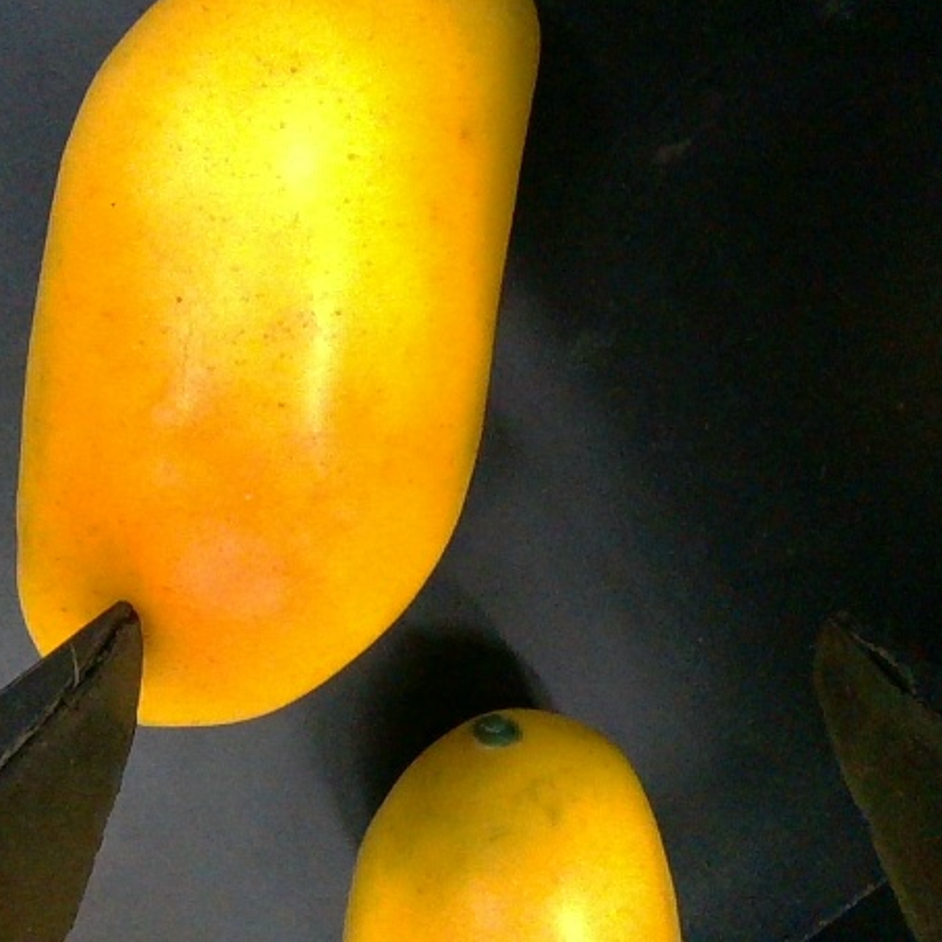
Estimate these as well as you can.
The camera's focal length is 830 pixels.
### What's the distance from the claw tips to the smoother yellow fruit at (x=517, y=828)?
About 4.9 cm.

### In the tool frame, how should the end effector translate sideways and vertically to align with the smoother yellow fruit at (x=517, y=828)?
Right: 0.9 cm, down: 4.7 cm.

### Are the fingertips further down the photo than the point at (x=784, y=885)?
No.

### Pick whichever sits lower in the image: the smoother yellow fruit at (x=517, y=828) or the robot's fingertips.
The smoother yellow fruit at (x=517, y=828).

